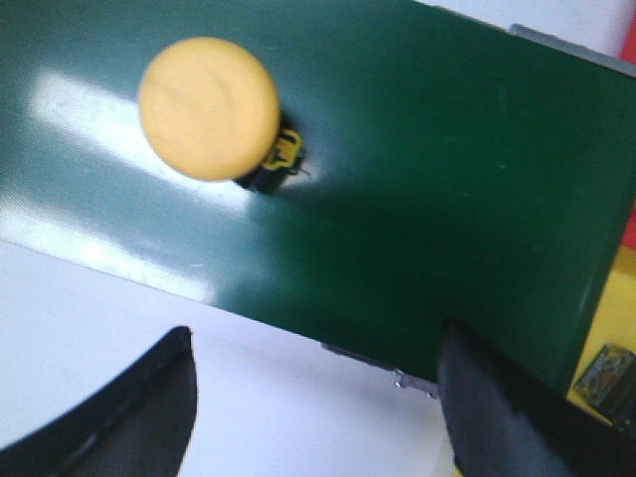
### In the wrist image, what vertical offset does the yellow button @ (207, 108) have from the end effector's pointing axis in m?
up: 0.05

### can u tell if the belt @ (417, 199) is left or right of gripper
right

### Sideways, where's the yellow button @ (207, 108) compared to the fingertips in m?
left: 0.03

### Measure the sideways offset of the yellow tray @ (615, 309) from the jaws. Give it in m.
right: 0.17

### How far should I advance the hand so its fingertips are level with the yellow button @ (207, 108) in m? Just the number.
0.04

